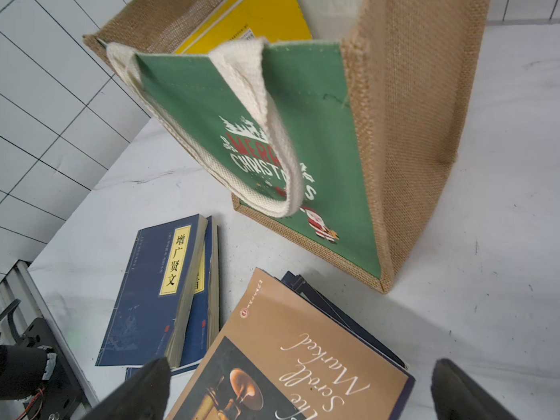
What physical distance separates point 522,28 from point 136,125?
0.787 metres

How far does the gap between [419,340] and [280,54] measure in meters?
0.256

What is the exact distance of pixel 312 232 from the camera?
0.325 metres

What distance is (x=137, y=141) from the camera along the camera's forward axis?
2.181 feet

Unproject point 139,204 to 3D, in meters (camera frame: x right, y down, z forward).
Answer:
(-0.269, -0.009, 0.539)

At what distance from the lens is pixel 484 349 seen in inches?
8.66

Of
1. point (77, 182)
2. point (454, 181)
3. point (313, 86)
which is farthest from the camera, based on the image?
point (77, 182)

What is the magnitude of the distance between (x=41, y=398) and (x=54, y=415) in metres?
0.042

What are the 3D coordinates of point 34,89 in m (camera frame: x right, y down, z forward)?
(-0.471, -0.217, 0.563)

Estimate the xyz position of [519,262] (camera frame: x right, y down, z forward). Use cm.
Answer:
(23.0, 4.7, 23.8)

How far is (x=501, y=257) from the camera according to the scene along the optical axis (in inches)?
9.70

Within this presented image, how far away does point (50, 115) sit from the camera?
1.934 feet

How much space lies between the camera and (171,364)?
30.8 cm

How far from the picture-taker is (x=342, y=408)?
0.181 metres

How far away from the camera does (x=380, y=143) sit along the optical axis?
0.459ft

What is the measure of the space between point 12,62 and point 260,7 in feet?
1.771

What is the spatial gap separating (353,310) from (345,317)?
1.73 inches

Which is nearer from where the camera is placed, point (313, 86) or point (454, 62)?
point (313, 86)

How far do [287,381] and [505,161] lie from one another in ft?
1.043

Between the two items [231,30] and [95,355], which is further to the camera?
[95,355]

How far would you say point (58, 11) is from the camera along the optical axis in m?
0.555

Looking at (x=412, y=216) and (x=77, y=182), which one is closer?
(x=412, y=216)

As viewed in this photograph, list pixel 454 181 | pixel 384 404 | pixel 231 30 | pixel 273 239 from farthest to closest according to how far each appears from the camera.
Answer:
pixel 273 239 > pixel 454 181 > pixel 231 30 > pixel 384 404
